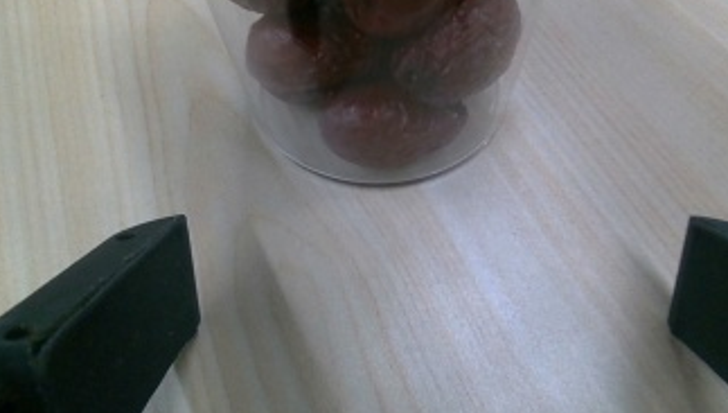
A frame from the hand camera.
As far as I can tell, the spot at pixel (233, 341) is 0.095 m from the camera.
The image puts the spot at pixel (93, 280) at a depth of 0.063 m.
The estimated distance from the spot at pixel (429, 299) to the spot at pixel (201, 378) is 0.045 m.
